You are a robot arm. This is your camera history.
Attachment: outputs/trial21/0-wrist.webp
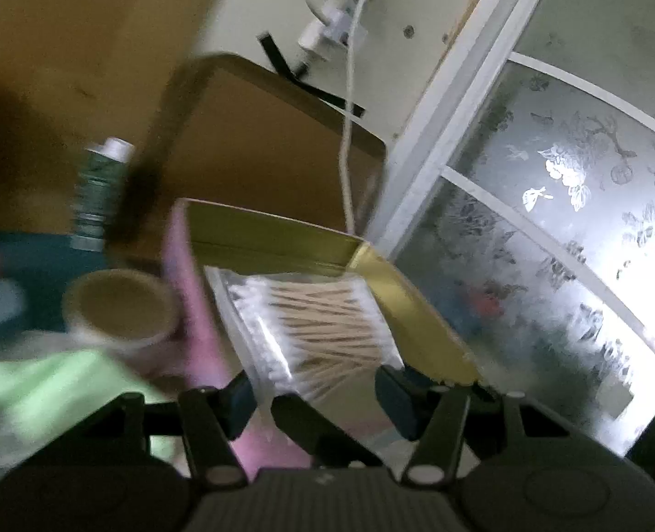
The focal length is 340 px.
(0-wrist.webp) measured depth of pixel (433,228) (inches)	23.5
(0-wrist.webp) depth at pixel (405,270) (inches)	25.1
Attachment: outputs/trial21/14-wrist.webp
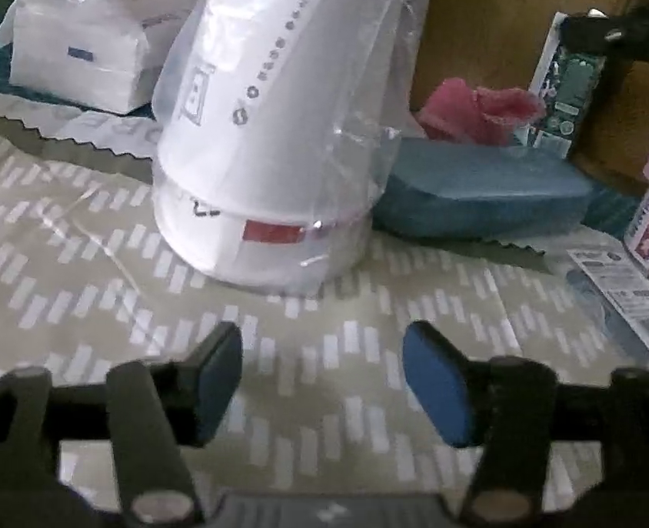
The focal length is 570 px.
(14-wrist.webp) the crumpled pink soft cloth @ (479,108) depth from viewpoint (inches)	11.7
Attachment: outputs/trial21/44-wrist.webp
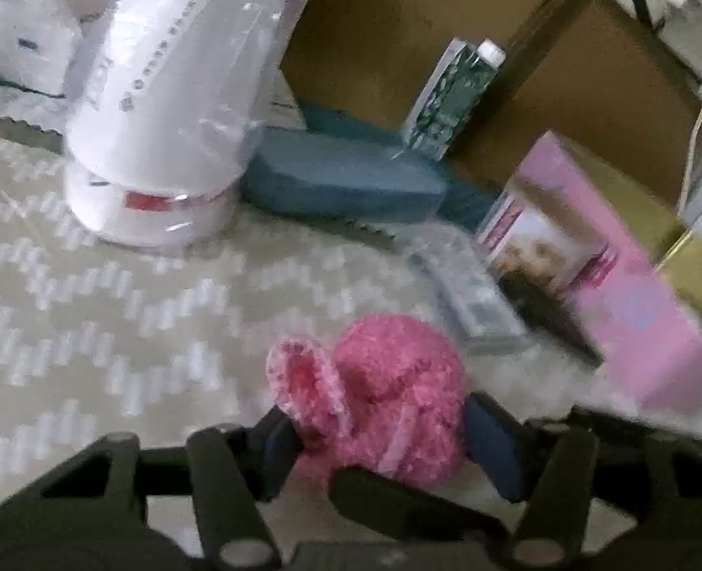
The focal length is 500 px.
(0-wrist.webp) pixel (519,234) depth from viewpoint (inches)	18.6
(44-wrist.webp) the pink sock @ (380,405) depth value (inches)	5.7
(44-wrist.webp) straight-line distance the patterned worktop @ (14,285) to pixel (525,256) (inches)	11.5
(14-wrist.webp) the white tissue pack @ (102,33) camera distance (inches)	10.1
